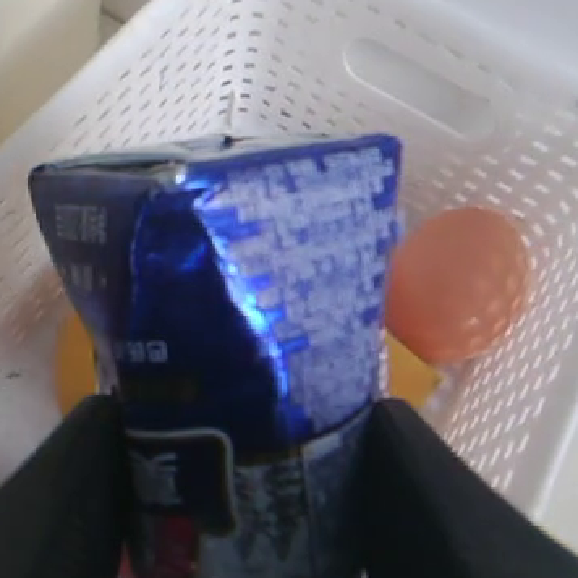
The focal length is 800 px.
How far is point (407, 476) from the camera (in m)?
0.093
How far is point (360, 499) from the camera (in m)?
0.107
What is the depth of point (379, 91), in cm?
26.6
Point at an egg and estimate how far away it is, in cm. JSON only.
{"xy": [460, 272], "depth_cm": 24.9}
